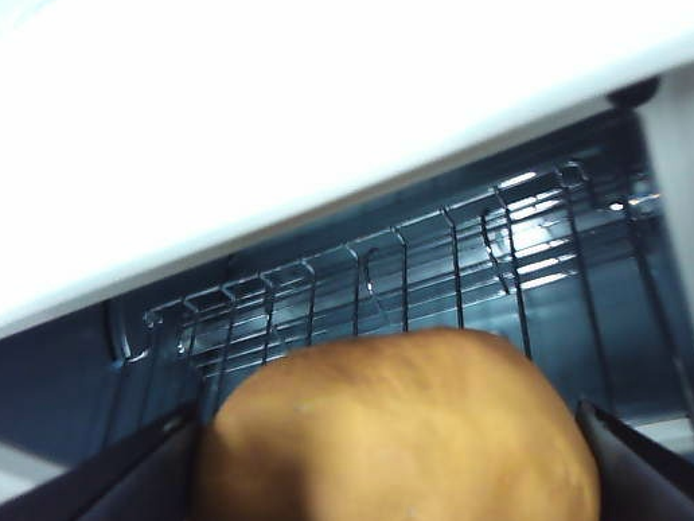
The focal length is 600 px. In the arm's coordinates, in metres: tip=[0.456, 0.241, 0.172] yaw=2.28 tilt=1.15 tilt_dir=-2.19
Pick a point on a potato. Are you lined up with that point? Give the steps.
Potato: at (393, 477)
Where the gripper would land, going straight down: (389, 416)
Error right in the picture ≈ 0.013 m
Error up in the picture ≈ -0.025 m
Picture right, in the arm's axes = (cos(yaw), sin(yaw)) = (cos(2.28), sin(2.28)) = (-0.651, 0.759)
Picture up, in the arm's axes = (-sin(yaw), cos(yaw)) = (-0.759, -0.651)
Move = error right × picture right + error up × picture up = 0.013 × (-0.651, 0.759) + (-0.025) × (-0.759, -0.651) = (0.011, 0.026) m
New position = tip + move = (0.456, 0.241) + (0.011, 0.026) = (0.467, 0.267) m
Length of the move = √(0.011² + 0.026²) = 0.028 m
Lined up (within 0.02 m)? 0.028 ≥ 0.02, so no
